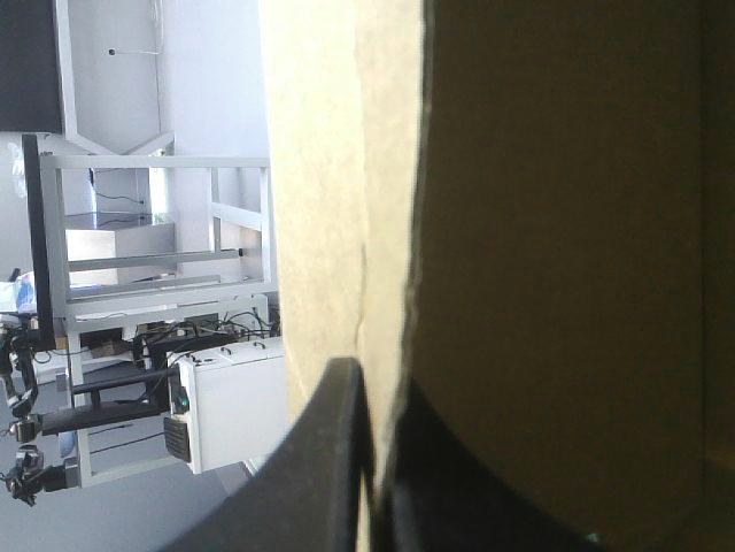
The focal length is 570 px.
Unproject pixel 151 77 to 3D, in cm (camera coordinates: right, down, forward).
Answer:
(-125.9, -101.1, 340.4)

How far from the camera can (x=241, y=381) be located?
237.5 centimetres

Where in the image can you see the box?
[551,230]

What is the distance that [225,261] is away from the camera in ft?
10.064

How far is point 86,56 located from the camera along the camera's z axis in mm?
3223

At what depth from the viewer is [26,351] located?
83.77 inches

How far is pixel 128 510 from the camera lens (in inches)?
101.31

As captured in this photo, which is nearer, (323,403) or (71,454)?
(323,403)

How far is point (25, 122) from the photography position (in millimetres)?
2949

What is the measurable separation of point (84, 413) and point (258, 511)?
238.1 cm

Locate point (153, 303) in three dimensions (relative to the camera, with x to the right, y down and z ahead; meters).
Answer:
(-0.930, 0.246, 2.533)

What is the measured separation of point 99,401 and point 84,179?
5.400 ft

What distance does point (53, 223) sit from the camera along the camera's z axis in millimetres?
2036

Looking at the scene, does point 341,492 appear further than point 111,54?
No

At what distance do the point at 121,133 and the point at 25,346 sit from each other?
5.215 ft

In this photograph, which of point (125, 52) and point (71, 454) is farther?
point (125, 52)

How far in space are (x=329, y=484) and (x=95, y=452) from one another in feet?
8.660

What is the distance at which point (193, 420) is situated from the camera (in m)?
2.259
